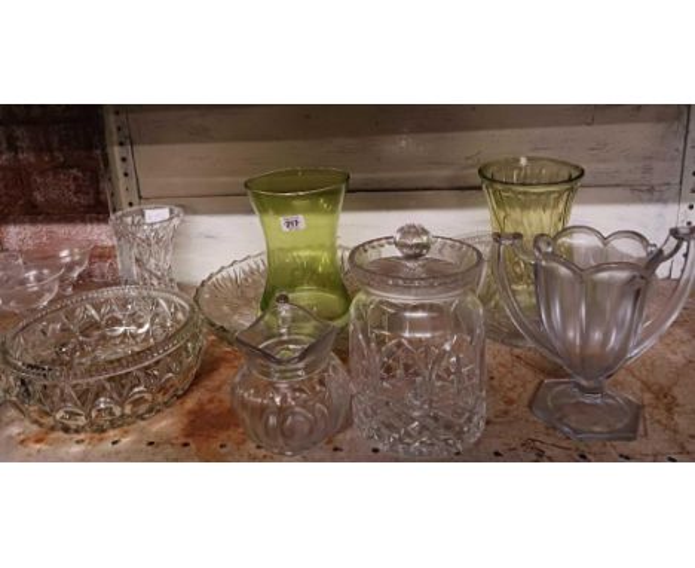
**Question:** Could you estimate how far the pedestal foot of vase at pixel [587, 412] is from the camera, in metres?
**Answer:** 1.18 m.

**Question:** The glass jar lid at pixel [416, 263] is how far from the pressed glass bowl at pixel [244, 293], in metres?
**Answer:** 0.27 m.

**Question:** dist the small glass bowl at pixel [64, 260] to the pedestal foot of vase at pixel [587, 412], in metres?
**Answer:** 0.66 m.

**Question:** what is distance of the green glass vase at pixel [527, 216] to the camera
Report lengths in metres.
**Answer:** 1.27 m.

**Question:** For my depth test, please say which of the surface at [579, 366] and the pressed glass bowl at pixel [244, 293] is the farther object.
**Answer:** The pressed glass bowl at pixel [244, 293].

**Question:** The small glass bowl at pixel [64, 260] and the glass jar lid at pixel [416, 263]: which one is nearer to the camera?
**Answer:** The glass jar lid.

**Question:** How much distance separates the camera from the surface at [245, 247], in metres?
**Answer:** 1.44 m.

